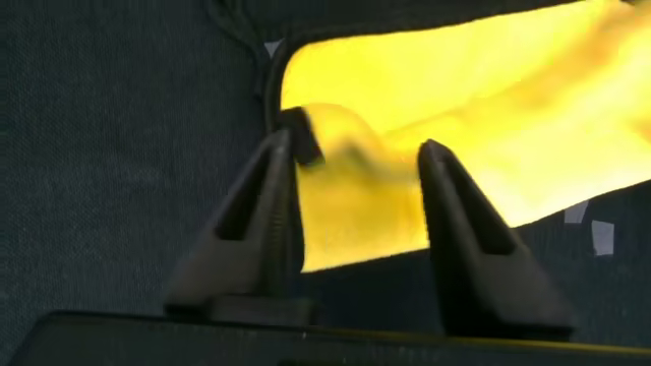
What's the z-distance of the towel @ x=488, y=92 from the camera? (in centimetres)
about 21.6 cm
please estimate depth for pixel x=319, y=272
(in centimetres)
about 20.2 cm
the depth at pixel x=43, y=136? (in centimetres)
about 17.0 cm
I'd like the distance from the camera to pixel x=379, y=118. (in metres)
about 0.204 m
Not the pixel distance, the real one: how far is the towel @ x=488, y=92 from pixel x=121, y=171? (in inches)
about 9.0 in
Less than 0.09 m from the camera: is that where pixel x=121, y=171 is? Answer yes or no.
no
